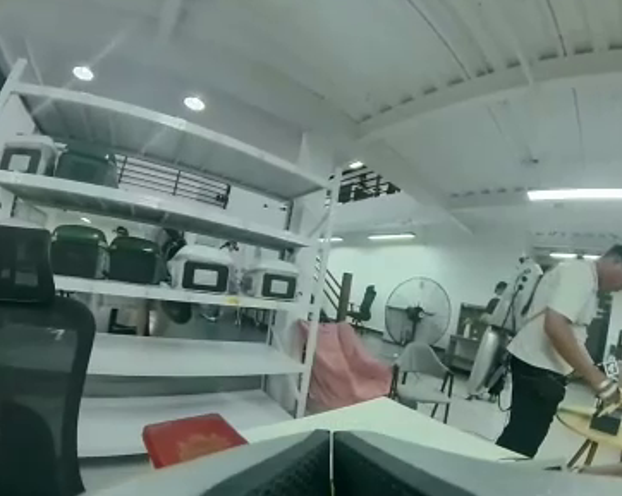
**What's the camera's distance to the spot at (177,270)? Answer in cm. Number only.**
124.3

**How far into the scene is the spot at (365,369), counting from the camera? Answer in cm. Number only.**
206.0

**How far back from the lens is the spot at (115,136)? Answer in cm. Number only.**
135.0

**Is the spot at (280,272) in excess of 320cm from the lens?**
no

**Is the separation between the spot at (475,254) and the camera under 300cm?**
no

